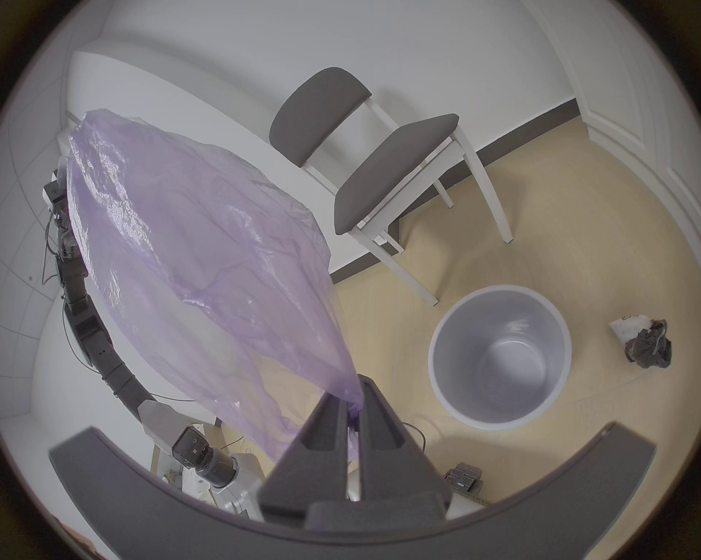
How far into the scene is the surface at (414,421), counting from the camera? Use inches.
18.2
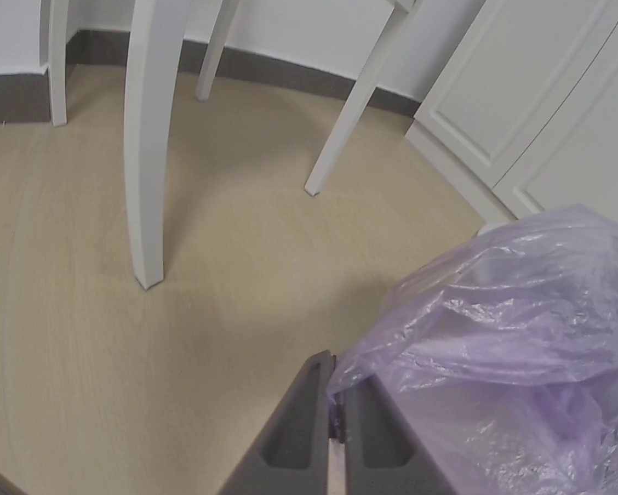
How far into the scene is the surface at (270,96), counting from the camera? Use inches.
29.9
